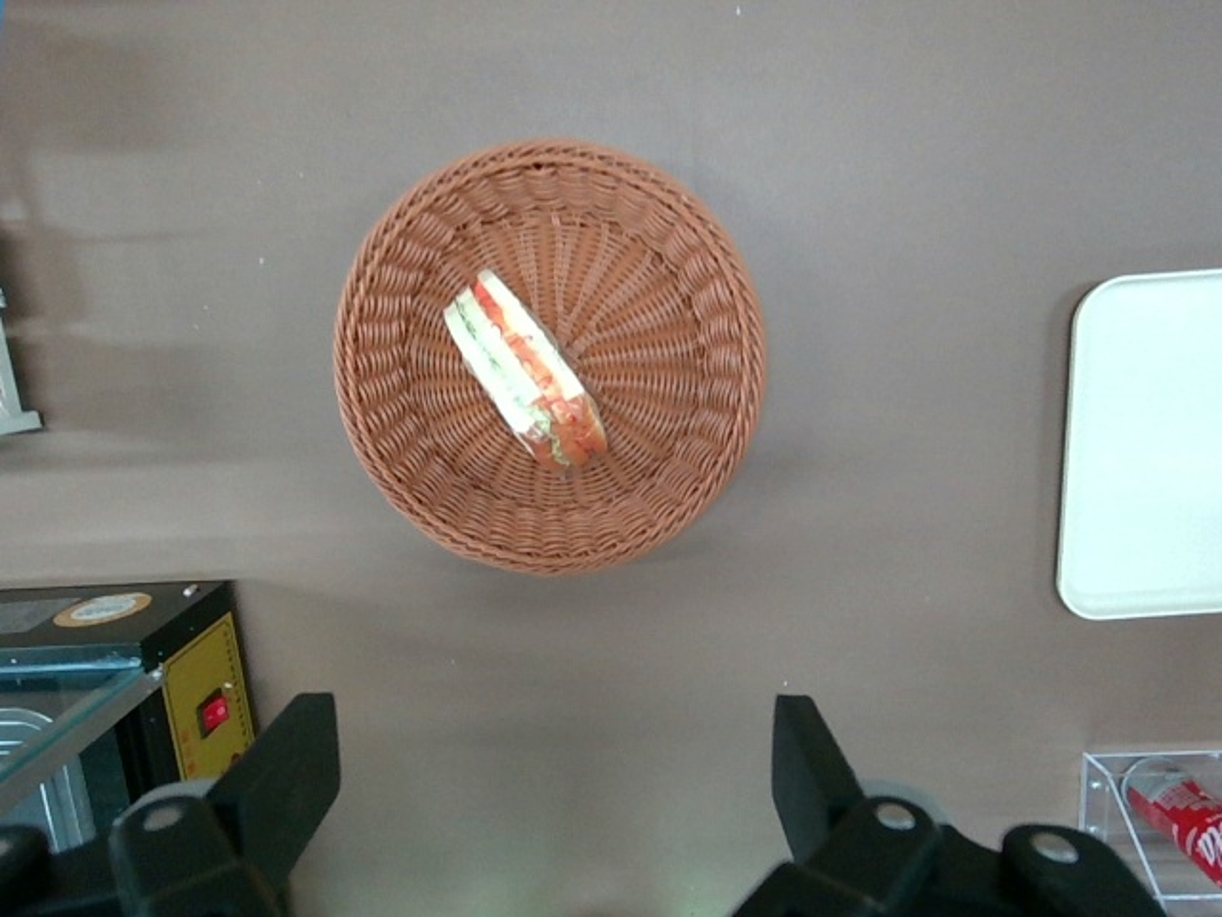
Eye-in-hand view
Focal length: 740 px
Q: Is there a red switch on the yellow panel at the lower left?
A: Yes, there is a red switch on the yellow panel.
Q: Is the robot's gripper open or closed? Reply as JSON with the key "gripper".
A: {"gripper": "open"}
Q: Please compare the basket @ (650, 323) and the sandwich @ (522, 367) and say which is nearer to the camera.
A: The sandwich.
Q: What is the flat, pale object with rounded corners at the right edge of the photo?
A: It is a white tray.
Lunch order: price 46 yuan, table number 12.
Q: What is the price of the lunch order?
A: 46 yuan
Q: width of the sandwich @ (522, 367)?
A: 5.3cm.
